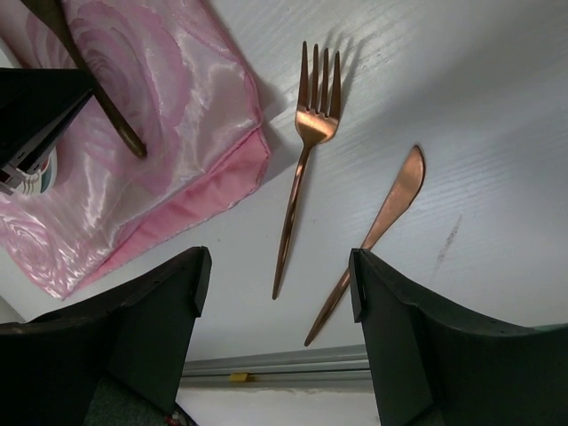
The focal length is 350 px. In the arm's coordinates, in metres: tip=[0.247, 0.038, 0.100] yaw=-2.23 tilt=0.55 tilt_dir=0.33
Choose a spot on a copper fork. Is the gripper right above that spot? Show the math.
Copper fork: at (303, 161)
Where the gripper would land: (349, 172)
Error right in the picture ≈ -0.029 m
Error up in the picture ≈ 0.003 m
Picture right, in the arm's axes = (cos(yaw), sin(yaw)) = (cos(-2.23), sin(-2.23)) = (-0.612, -0.790)
Picture up, in the arm's axes = (-sin(yaw), cos(yaw)) = (0.790, -0.612)
Move = error right × picture right + error up × picture up = -0.029 × (-0.612, -0.790) + 0.003 × (0.790, -0.612) = (0.020, 0.021) m
New position = tip + move = (0.247, 0.038) + (0.020, 0.021) = (0.267, 0.059) m
Length of the move = √(0.020² + 0.021²) = 0.029 m
Lined up (within 0.02 m)? 0.029 ≥ 0.02, so no
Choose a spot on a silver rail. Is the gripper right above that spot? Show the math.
Silver rail: at (266, 362)
Where the gripper would land: (349, 172)
Error right in the picture ≈ -0.072 m
Error up in the picture ≈ -0.248 m
Picture right, in the arm's axes = (cos(yaw), sin(yaw)) = (cos(-2.23), sin(-2.23)) = (-0.612, -0.790)
Picture up, in the arm's axes = (-sin(yaw), cos(yaw)) = (0.790, -0.612)
Move = error right × picture right + error up × picture up = -0.072 × (-0.612, -0.790) + (-0.248) × (0.790, -0.612) = (-0.152, 0.209) m
New position = tip + move = (0.247, 0.038) + (-0.152, 0.209) = (0.095, 0.247) m
Length of the move = √((-0.152)² + 0.209²) = 0.258 m
Lined up (within 0.02 m)? 0.258 ≥ 0.02, so no
